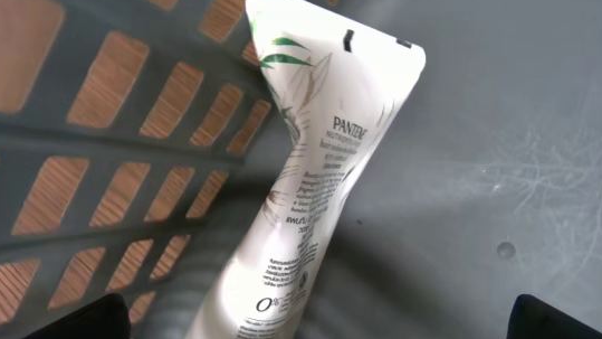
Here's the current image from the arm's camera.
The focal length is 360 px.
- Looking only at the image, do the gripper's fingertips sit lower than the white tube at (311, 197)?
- yep
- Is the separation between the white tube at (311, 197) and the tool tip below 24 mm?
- nope
